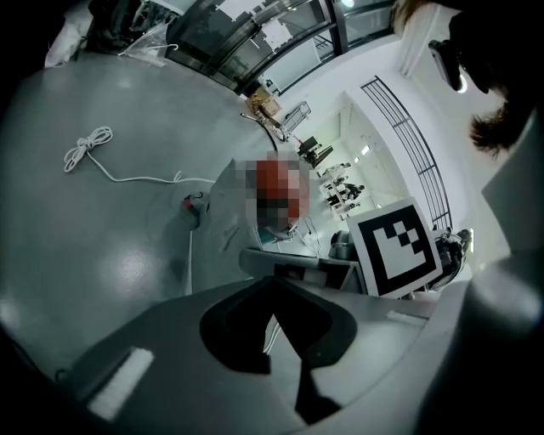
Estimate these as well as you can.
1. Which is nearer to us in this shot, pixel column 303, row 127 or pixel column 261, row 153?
Pixel column 261, row 153
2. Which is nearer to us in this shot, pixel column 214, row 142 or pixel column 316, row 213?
Pixel column 214, row 142
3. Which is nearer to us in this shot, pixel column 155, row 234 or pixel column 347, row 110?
Pixel column 155, row 234
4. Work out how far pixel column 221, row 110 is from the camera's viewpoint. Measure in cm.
119 cm
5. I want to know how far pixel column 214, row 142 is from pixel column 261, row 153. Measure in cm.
71 cm
